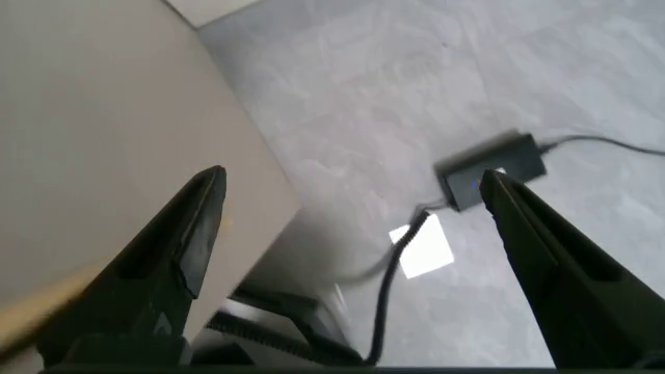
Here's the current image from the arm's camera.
**Question:** Please verify whether the lens is less than 150 cm from the surface at x=368, y=236. Answer yes or no.
**Answer:** Yes

**Question:** How far apart, point to point, are the surface at x=626, y=219 and the surface at x=639, y=36? Tell me briefly.
**Answer:** Straight line: 38.9 cm.

**Question:** What depth does the camera see the surface at x=622, y=246 at? Tell me briefly.
**Answer:** The surface at x=622, y=246 sits about 75.7 cm away.

**Question:** In this image, is the surface at x=639, y=36 over 200 cm away from the camera? Answer yes or no.
**Answer:** No

**Question:** Camera-to-surface at x=310, y=224 range? Tell me briefly.
**Answer:** Roughly 72.5 cm.

**Question:** Compute the depth of the surface at x=417, y=131 in camera coordinates. Tell me briefly.
**Answer:** Looks like 69.0 cm.

**Question:** the depth at the surface at x=626, y=219? Tell me briefly.
**Answer:** About 74.5 cm from the camera.

